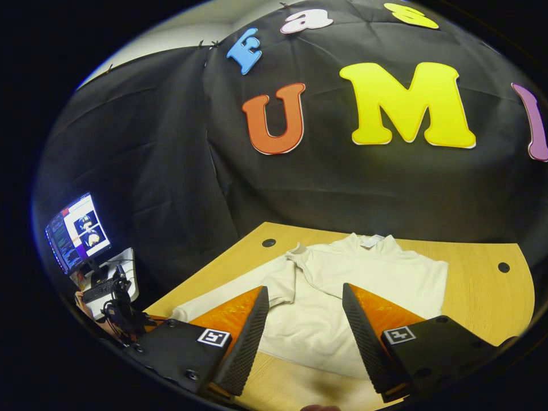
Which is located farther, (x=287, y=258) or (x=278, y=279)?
(x=287, y=258)

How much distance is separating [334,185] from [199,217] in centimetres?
71.1

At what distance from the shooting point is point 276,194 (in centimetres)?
76.6

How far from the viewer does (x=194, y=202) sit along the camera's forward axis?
0.900 m

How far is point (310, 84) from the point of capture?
46.6cm

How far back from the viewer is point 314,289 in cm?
40.7

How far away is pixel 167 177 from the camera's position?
2.618 feet

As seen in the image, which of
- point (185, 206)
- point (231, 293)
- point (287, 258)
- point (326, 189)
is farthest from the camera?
point (185, 206)

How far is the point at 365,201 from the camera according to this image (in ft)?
1.742

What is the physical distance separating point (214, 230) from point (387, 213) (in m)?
0.850

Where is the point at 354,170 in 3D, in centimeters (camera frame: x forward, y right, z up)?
(51.0, 24.1, 12.4)

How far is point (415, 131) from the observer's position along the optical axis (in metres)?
0.330

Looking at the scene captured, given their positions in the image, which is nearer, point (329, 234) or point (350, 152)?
point (350, 152)

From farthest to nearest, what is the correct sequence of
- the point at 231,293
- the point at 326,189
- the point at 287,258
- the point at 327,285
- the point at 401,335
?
the point at 326,189 > the point at 287,258 > the point at 231,293 > the point at 327,285 > the point at 401,335

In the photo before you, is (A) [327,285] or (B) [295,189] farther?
(B) [295,189]

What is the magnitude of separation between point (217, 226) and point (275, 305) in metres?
0.695

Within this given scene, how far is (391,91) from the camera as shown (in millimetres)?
318

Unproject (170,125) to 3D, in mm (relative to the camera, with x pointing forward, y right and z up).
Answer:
(730, -543, 450)

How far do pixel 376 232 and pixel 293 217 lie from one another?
0.344 m

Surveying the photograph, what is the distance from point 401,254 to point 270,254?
438 mm

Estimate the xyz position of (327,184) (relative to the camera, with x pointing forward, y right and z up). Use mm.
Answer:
(593, 180, 83)

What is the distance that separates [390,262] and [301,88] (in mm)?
682

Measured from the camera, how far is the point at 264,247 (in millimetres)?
681
